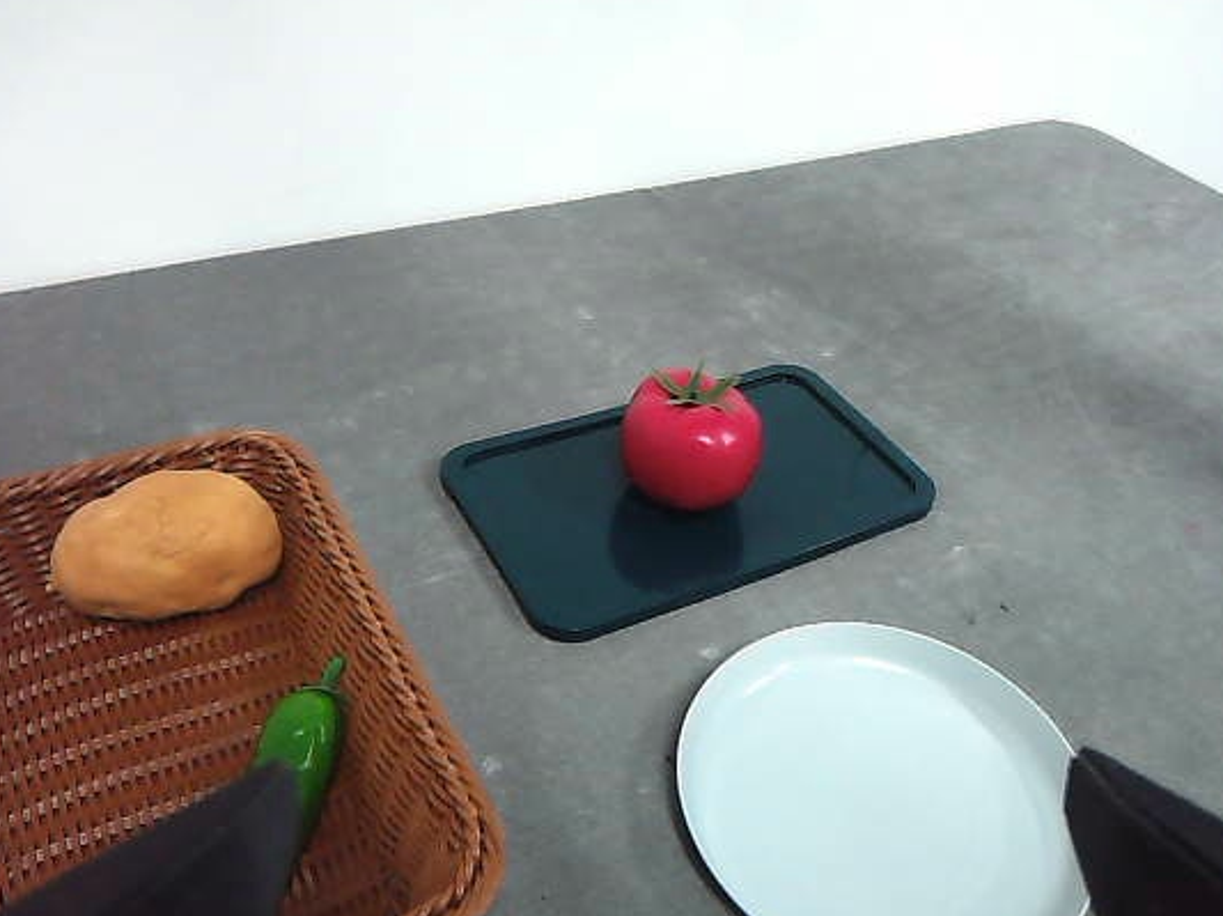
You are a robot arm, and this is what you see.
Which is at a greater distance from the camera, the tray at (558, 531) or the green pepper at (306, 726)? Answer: The tray
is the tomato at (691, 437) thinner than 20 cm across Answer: Yes
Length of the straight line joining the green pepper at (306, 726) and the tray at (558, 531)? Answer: Roughly 19.4 cm
